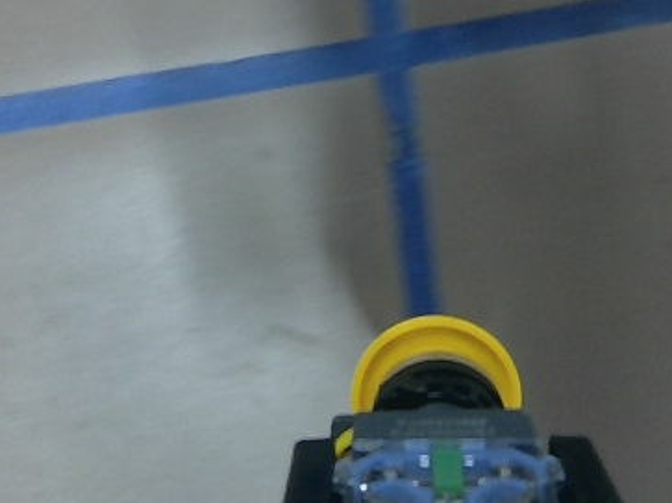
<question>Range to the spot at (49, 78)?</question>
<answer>268mm from the camera.</answer>
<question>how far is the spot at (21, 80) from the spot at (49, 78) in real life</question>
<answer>About 9mm.</answer>
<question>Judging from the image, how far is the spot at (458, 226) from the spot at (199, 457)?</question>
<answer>Just about 114mm.</answer>
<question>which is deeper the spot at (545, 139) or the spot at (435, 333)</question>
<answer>My answer is the spot at (545, 139).</answer>
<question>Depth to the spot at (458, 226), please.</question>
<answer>265mm, roughly.</answer>
